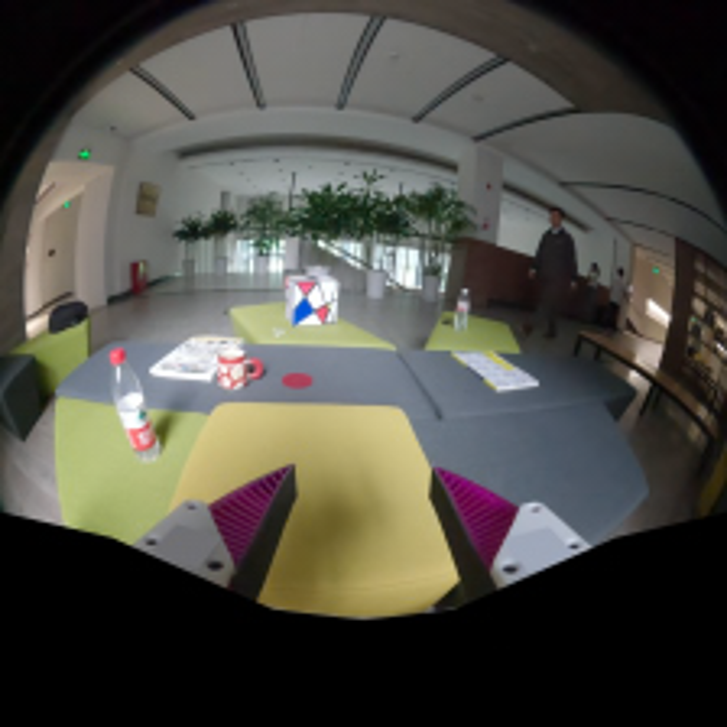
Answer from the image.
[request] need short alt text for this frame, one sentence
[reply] Fisheye view of a two-fingered gripper facing grey, green and yellow surfaces in a bright lobby with potted plants.
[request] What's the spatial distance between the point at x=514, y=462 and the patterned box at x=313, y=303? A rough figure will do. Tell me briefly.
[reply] Straight line: 1.0 m.
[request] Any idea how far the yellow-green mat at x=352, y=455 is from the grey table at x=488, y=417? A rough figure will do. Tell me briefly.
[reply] Roughly 0.4 m in a straight line.
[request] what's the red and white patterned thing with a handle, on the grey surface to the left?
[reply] It's a mug.
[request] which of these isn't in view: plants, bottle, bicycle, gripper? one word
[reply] Bicycle
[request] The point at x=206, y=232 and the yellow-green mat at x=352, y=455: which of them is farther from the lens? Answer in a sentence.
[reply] My answer is the point at x=206, y=232.
